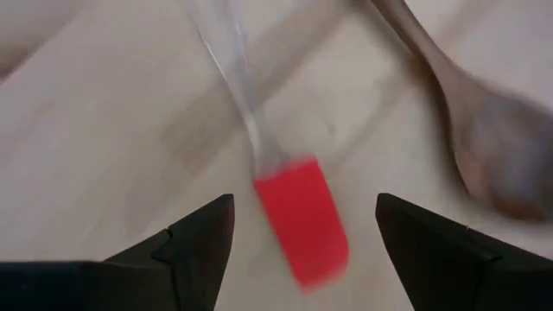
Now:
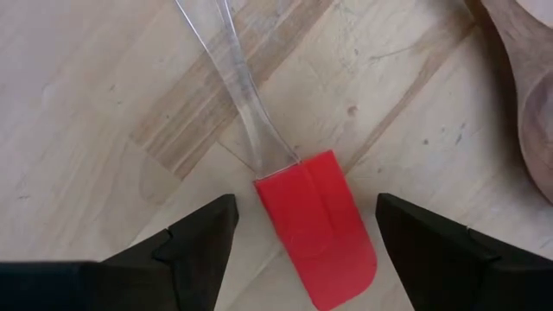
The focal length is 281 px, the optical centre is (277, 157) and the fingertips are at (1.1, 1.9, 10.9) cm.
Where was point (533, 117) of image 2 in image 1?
[463, 138]
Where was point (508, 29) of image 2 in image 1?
[444, 77]
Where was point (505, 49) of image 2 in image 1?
[444, 90]
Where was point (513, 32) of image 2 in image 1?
[448, 79]
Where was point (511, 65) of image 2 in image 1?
[446, 101]
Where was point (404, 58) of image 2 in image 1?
[369, 93]
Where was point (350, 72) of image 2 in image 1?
[330, 101]
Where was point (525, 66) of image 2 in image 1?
[456, 102]
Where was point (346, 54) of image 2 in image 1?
[327, 88]
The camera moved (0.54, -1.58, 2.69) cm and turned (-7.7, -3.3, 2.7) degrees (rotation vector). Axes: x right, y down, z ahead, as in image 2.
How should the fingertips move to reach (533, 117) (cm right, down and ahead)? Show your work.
Same point in image 1: (463, 138)
Lens distortion: small
With the camera's turn undone = (463, 138) rotated by (7.7, 3.3, -2.7) degrees = (489, 88)
Shift in x = 489 − 533 = -44 px
Pixels from centre = 489 − 277 = 212 px
Depth = (focal length × move right − pixels from centre × move ahead) ÷ shift = (281 × 0.54 − 212 × 2.69) ÷ (-44) = (151.74 − 570.28) ÷ (-44) = -418.54 ÷ (-44) = 9.5 cm
Right of the camera ≈ 8.8 cm
Down from the camera ≈ -1.4 cm
Offset = (right, down, depth) − fingertips = (8.8, -1.4, 9.5) − (1.1, 1.9, 10.9) = (7.7, -3.3, -1.4) cm
Between the fingers? no
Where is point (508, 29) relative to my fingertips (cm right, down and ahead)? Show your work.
Same point in image 1: (444, 77)
Lens distortion: small
With the camera's turn undone = (444, 77) rotated by (7.7, 3.3, -2.7) degrees = (471, 21)
Shift in x = 471 − 508 = -37 px
Pixels from centre = 471 − 277 = 194 px
Depth = (focal length × move right − pixels from centre × move ahead) ÷ shift = (281 × 0.54 − 194 × 2.69) ÷ (-37) = (151.74 − 521.86) ÷ (-37) = -370.12 ÷ (-37) = 10.0 cm
Right of the camera = (x − centre x) × depth ÷ focal length = (508 − 277) × 10.0 ÷ 281 = 8.2 cm
Down from the camera = (y − centre y) × depth ÷ focal length = (29 − 157) × 10.0 ÷ 281 = -4.6 cm
Offset = (right, down, depth) − fingertips = (8.2, -4.6, 10.0) − (1.1, 1.9, 10.9) = (7.1, -6.5, -0.9) cm
Between the fingers? no
